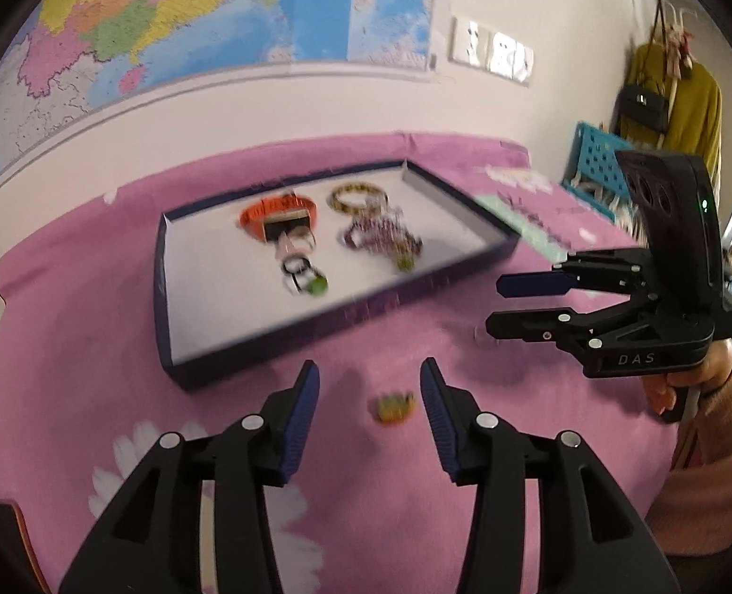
How far back from the lens is point column 169, row 300 (inches)? Answer: Roughly 7.4 inches.
How far does the camera sit from point column 336, row 150 (inches)? Answer: Depth: 14.2 inches.
I'd like the distance from the camera to point column 429, row 448. Give it in inches. Answer: It's 5.4 inches away.
Point column 292, row 117 and point column 394, row 320: which of them is farther from the lens? Answer: Farther: point column 292, row 117
Find the distance between point column 387, row 226 and the camera. Give it in inches. Answer: Its depth is about 9.9 inches.
How far is it from point column 394, row 320 over to point column 292, row 117 (inches)? Answer: Somewhere around 11.9 inches.
depth from camera for point column 570, row 403
Give it in inches. Answer: I'd estimate 6.1 inches.
